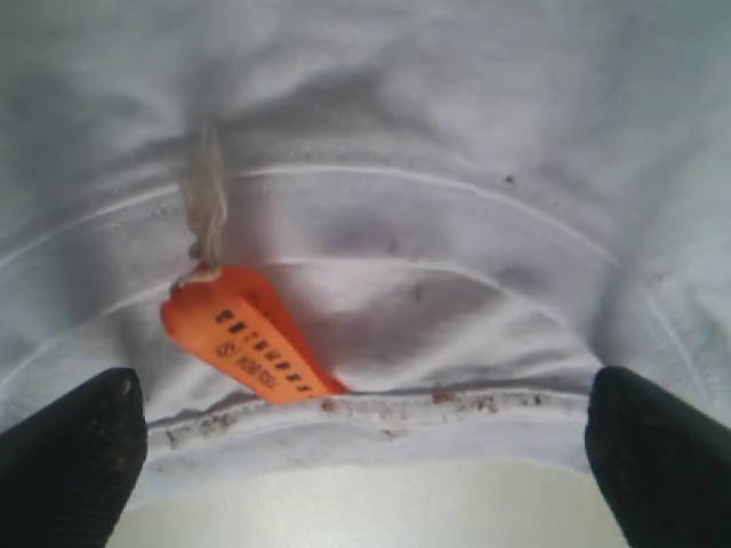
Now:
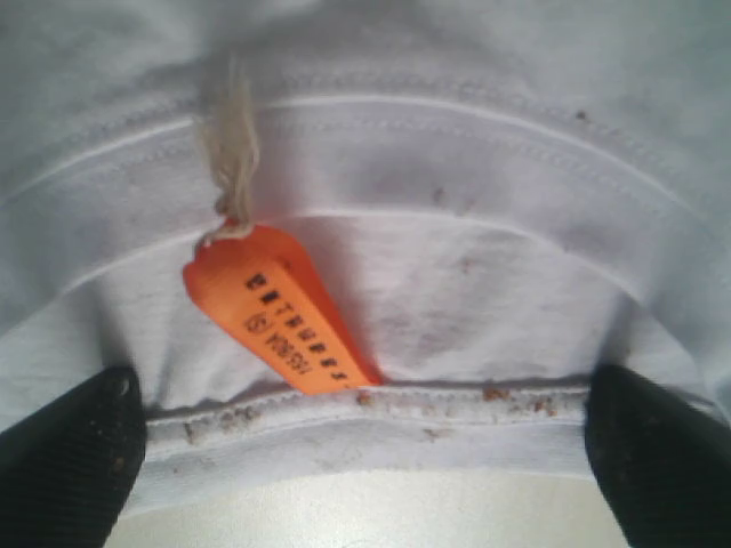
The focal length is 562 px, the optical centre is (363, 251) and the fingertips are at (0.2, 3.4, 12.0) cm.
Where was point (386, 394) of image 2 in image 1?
[348, 401]
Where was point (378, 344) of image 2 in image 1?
[339, 362]
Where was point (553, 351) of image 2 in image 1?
[491, 361]
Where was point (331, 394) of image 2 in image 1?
[298, 402]
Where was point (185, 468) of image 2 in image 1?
[169, 468]
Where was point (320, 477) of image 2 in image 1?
[293, 474]
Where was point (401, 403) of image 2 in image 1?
[361, 409]
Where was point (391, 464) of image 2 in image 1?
[355, 460]
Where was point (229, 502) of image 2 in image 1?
[210, 498]
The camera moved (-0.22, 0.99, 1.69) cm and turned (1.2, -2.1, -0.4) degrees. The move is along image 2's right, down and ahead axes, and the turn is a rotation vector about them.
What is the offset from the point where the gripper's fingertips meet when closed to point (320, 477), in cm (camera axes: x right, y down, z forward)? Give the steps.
Same point in image 1: (293, 474)
Lens distortion: small, but the point shifts too little to triangulate reliably
Estimated depth ≈ 12.7 cm
Right of the camera = (x - centre x) × depth / focal length = (320 - 363) × 12.7 / 562 = -1.0 cm
Down from the camera = (y - centre y) × depth / focal length = (477 - 251) × 12.7 / 562 = 5.1 cm
Offset = (right, down, depth) - fingertips = (-1.0, 5.1, 12.7) - (0.2, 3.4, 12.0) = (-1.2, 1.7, 0.7) cm
Would closing now pinch that exact spot? no
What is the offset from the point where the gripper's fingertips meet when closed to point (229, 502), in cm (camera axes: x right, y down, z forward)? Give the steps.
Same point in image 1: (210, 498)
Lens distortion: small
Without the rotation = (210, 498) rotated by (-1.2, 2.1, 0.4) degrees = (229, 509)
Shift in y = 509 - 502 = 7 px, too small to triangulate
Estimated depth ≈ 13.1 cm
Right of the camera = (x - centre x) × depth / focal length = (229 - 363) × 13.1 / 562 = -3.1 cm
Down from the camera = (y - centre y) × depth / focal length = (502 - 251) × 13.1 / 562 = 5.9 cm
Offset = (right, down, depth) - fingertips = (-3.1, 5.9, 13.1) - (0.2, 3.4, 12.0) = (-3.3, 2.5, 1.1) cm
Would closing now pinch that exact spot? no
